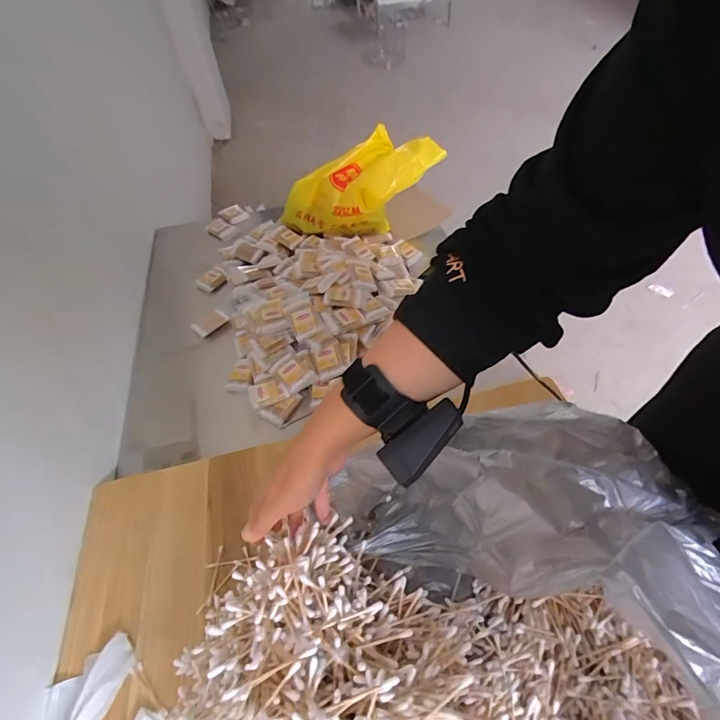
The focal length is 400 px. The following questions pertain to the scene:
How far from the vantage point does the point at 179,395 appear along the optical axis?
815mm

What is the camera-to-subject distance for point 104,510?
0.625m

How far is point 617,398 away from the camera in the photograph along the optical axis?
1.395 m

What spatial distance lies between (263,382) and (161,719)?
493 millimetres

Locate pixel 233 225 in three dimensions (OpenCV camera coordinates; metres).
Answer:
(-0.383, -0.407, 1.221)

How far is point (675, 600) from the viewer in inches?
12.08

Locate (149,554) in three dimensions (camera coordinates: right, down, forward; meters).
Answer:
(-0.300, 0.278, 0.576)

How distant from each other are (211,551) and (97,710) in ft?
0.615

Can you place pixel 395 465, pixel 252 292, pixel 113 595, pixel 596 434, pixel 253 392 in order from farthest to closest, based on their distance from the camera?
pixel 252 292
pixel 253 392
pixel 113 595
pixel 596 434
pixel 395 465

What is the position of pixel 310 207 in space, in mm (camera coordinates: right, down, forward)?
(-131, -400, 1061)

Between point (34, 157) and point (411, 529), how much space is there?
104.5cm

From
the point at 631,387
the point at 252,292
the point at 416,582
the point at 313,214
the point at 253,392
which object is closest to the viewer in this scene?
the point at 416,582

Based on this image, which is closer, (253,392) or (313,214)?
(253,392)

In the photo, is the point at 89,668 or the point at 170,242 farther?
the point at 170,242

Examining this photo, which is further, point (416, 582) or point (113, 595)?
point (113, 595)

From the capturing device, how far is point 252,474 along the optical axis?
0.626m

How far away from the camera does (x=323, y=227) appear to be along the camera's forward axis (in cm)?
108.1

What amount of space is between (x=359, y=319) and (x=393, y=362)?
1.694ft

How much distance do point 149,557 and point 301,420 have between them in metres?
0.315

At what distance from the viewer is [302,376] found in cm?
76.6

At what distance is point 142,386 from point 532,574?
76.4 cm

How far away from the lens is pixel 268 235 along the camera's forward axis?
110.4 cm

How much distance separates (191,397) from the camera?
2.678 ft
